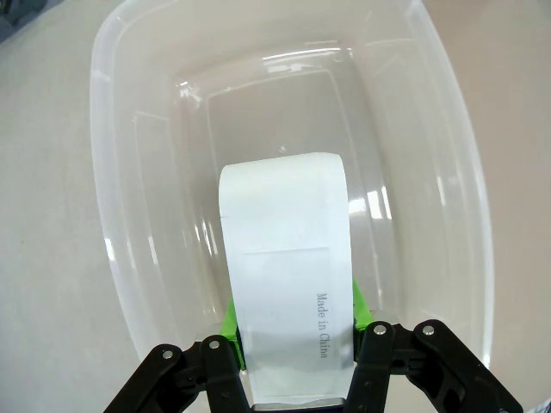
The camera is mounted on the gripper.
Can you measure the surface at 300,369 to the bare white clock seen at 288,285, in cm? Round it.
4 centimetres

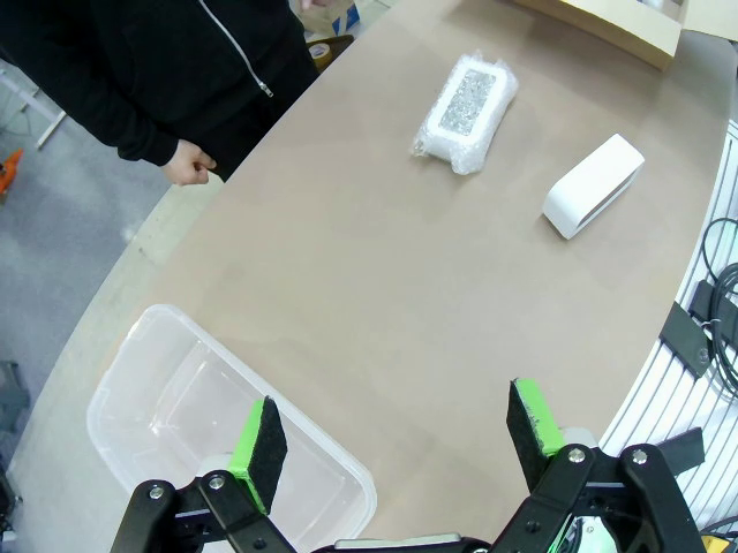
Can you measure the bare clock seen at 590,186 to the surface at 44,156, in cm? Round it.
301 centimetres

